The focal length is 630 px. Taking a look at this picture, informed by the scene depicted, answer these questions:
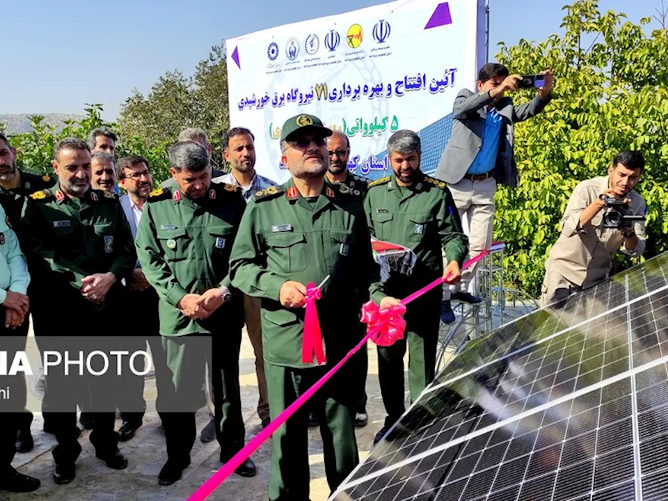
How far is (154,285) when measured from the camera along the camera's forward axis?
4152 millimetres

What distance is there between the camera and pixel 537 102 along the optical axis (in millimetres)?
5824

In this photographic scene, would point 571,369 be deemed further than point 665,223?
No

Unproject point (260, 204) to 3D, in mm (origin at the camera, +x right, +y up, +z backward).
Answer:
(-408, 254, -3508)

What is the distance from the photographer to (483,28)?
7319 millimetres

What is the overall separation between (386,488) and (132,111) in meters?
32.1

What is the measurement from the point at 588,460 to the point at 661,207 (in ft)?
18.4

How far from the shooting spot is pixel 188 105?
101ft

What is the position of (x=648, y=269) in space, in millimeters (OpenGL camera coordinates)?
(1972, -120, -3893)

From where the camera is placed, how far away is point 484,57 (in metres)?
7.38

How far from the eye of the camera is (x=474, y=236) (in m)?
6.04

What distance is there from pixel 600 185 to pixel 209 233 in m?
3.01

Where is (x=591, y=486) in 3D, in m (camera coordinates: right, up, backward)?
(0.60, -0.55, -1.45)

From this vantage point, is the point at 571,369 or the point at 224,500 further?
the point at 224,500

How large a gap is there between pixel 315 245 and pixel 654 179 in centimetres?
482

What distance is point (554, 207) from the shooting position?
6923mm

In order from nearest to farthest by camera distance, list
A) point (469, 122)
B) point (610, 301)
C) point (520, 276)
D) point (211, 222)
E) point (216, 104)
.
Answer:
point (610, 301)
point (211, 222)
point (469, 122)
point (520, 276)
point (216, 104)

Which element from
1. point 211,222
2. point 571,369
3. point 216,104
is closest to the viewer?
point 571,369

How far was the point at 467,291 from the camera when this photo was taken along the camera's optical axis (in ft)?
21.6

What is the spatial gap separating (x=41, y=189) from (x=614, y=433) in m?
4.29

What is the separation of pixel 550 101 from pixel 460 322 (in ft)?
10.6

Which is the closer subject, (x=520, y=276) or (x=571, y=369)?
(x=571, y=369)

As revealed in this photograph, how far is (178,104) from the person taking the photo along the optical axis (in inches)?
1207
